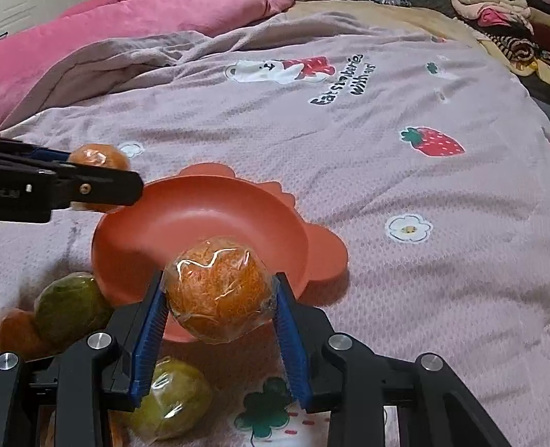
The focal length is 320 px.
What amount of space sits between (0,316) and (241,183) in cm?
21.9

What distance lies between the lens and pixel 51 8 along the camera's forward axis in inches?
62.40

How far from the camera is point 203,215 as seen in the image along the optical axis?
237 millimetres

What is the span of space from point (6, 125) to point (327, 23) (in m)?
0.66

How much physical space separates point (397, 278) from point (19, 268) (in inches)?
11.08

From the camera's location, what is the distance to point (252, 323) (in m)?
0.10

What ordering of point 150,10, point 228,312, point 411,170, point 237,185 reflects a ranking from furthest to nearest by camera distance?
point 150,10 → point 411,170 → point 237,185 → point 228,312

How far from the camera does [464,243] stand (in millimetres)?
204

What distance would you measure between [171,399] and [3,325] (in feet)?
0.40

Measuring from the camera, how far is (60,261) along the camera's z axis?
20.2cm

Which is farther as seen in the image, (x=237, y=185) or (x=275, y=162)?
(x=275, y=162)

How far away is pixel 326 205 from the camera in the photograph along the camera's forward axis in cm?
24.4

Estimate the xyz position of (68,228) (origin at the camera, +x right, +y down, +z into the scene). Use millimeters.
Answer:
(-172, 7, 227)

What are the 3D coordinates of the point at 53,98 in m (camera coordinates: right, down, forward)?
(-0.317, -0.182, 0.353)

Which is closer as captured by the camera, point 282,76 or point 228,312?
point 228,312

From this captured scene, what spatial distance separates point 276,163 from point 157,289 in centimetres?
20.2

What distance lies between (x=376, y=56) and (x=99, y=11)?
0.56 meters

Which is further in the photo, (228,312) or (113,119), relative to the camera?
(113,119)

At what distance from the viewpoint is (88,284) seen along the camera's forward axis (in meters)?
0.17

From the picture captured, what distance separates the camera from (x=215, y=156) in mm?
288

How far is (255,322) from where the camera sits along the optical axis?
0.10 meters

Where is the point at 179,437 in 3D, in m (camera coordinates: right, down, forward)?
(-0.044, 0.113, 0.132)

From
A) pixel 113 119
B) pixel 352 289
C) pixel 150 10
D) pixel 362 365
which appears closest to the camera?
pixel 362 365
